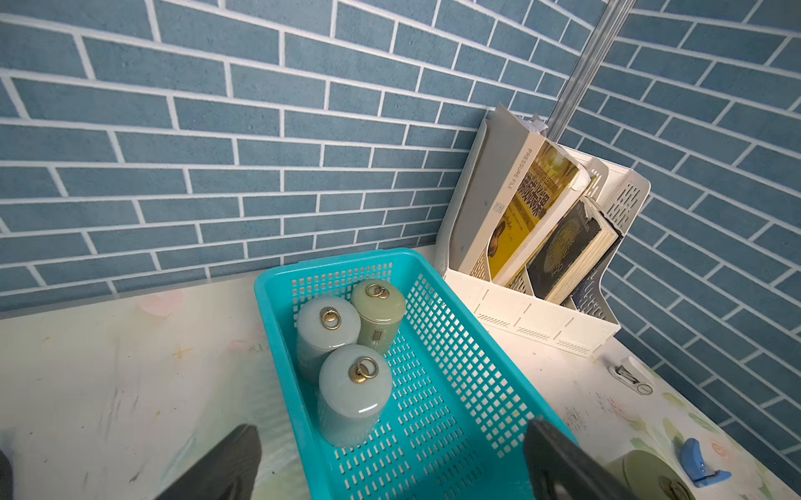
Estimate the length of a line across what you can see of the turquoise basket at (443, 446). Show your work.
Real size ≈ 25.9 cm
Opposite edges: (289, 414), (506, 354)
Size in the image = sqrt((506 - 289)^2 + (414 - 354)^2) = 225 px
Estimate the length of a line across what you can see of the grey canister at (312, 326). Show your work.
Real size ≈ 6.3 cm
Opposite edges: (298, 313), (335, 348)
Size in the image = sqrt((335 - 298)^2 + (348 - 313)^2) = 51 px
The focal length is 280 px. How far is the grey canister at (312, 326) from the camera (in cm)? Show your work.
Depth = focal length * real size / size in the image = 280 * 6.3 / 51 = 34.6 cm
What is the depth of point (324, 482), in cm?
22.2
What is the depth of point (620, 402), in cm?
50.1
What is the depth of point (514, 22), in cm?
47.3
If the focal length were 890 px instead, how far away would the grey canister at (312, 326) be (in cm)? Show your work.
Depth = focal length * real size / size in the image = 890 * 6.3 / 51 = 109.9 cm
